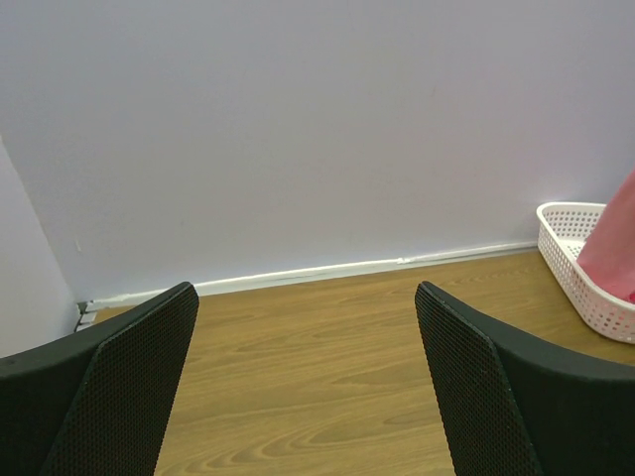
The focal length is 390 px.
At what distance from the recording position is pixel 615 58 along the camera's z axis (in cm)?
67.2

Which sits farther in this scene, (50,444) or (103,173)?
(103,173)

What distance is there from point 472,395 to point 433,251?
0.739 meters

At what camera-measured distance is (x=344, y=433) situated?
1.545 feet

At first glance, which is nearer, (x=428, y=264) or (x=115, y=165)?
(x=115, y=165)

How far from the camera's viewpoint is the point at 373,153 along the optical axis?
671 millimetres

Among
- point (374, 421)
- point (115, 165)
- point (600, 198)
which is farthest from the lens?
point (600, 198)

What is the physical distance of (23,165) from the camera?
0.567 meters

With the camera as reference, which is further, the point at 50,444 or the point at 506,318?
the point at 506,318

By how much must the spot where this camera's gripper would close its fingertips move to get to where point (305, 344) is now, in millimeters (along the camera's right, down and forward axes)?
(-18, 139, 446)

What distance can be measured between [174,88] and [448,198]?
0.519 meters

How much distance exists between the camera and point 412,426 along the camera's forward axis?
47.8cm

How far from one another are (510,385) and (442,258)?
0.750 m

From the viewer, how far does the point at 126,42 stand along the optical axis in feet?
1.697

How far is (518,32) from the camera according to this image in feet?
2.019

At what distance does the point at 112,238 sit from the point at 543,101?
789mm

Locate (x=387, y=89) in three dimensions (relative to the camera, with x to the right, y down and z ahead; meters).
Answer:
(0.107, -0.247, 0.621)

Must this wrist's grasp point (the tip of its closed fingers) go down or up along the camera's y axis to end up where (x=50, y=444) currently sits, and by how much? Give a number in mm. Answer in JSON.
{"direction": "down", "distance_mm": 21}

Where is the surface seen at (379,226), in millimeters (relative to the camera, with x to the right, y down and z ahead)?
(114, -33, 751)

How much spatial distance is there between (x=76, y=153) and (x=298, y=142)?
0.335 m

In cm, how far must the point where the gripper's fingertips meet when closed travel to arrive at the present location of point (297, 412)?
40.1

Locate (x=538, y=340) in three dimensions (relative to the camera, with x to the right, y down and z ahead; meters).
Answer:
(0.051, 0.023, 0.091)

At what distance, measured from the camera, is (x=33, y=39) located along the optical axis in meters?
0.496

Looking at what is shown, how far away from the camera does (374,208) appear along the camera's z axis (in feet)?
2.389

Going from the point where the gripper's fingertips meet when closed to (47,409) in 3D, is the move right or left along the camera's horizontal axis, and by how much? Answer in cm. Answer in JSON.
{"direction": "left", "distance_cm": 4.4}

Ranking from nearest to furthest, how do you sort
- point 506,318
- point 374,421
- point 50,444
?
point 50,444 → point 374,421 → point 506,318

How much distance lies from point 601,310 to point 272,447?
1.705 feet
